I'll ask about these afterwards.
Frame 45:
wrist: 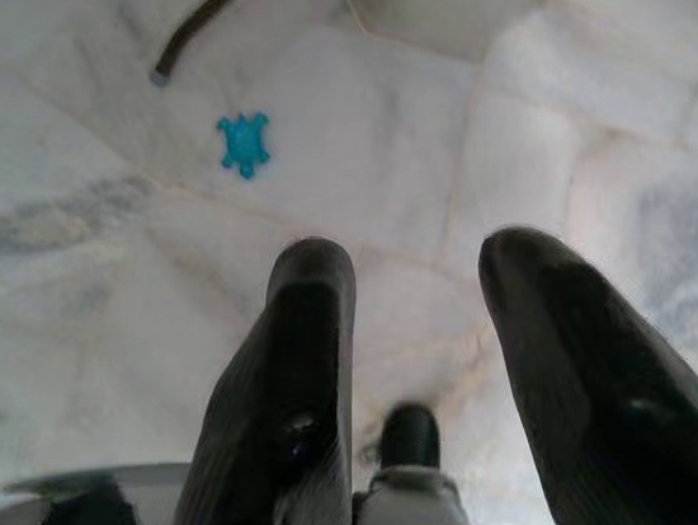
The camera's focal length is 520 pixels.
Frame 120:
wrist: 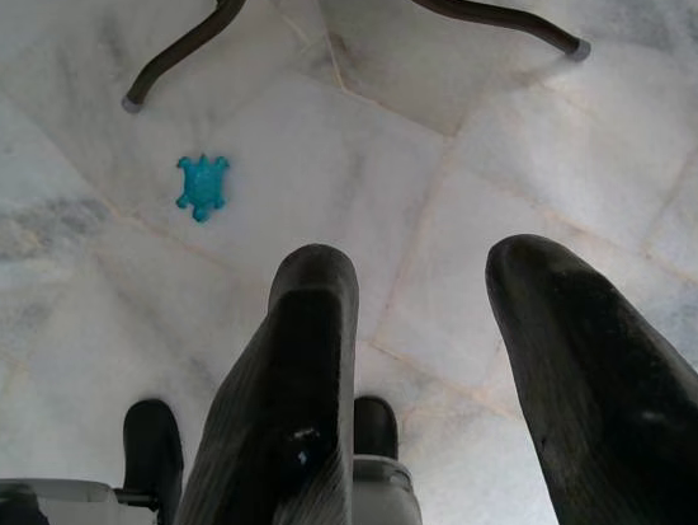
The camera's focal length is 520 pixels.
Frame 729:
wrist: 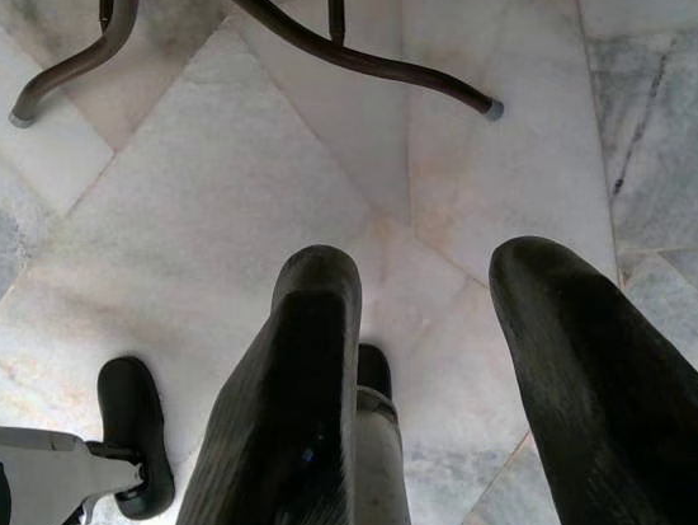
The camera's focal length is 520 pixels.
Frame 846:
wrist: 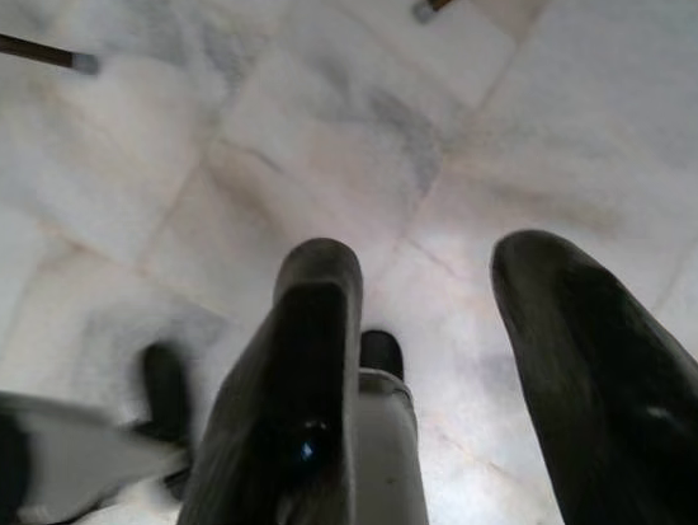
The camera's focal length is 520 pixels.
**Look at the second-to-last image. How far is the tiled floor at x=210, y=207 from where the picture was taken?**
That's 66 cm.

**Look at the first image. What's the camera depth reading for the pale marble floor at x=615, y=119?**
64 cm or so.

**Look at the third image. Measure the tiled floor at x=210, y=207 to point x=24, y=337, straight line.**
Estimated: 29 cm.

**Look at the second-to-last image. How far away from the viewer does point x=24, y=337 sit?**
66 cm, roughly.

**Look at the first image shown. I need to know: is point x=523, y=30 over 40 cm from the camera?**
Yes.

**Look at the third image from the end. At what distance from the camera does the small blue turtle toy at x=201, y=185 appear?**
Around 66 cm.

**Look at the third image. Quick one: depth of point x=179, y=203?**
It's about 66 cm away.

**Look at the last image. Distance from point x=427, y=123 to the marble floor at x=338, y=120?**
It's about 11 cm.

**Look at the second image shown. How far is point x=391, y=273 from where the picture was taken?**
The depth is 64 cm.

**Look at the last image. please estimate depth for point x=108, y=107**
Roughly 67 cm.

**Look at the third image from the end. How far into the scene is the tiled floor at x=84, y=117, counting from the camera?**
The depth is 71 cm.

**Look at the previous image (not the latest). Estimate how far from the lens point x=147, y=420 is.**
About 60 cm.

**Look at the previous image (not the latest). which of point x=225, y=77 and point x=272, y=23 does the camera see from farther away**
Point x=225, y=77, it's more distant.

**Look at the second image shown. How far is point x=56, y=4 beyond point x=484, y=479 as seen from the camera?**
Just about 16 cm.

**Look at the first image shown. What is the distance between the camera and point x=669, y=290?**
Around 62 cm.

